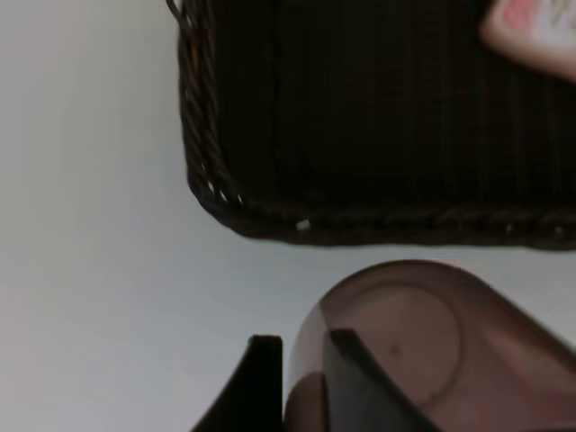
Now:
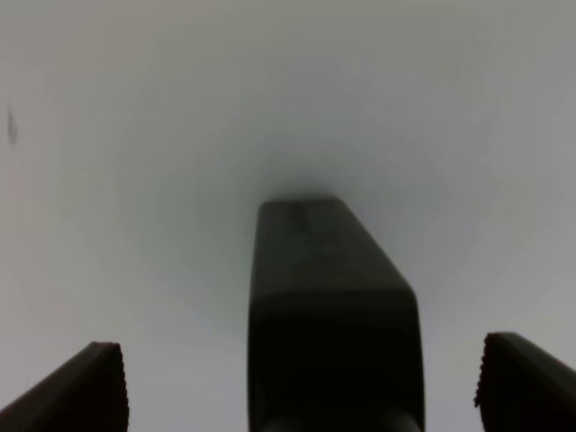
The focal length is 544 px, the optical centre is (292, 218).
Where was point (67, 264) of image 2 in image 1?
out of view
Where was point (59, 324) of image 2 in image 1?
out of view
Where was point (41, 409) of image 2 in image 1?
on the gripper
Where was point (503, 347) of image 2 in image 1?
on the gripper
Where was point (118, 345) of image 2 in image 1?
on the gripper
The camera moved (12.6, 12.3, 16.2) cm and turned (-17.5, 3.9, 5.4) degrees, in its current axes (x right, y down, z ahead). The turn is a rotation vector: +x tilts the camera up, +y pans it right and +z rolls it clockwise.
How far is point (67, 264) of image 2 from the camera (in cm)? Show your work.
In image 1: out of view, so can't triangulate
Depth by eye ≈ 16.2 cm
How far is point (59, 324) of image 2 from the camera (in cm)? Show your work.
In image 1: out of view, so can't triangulate
Depth by eye ≈ 16.5 cm
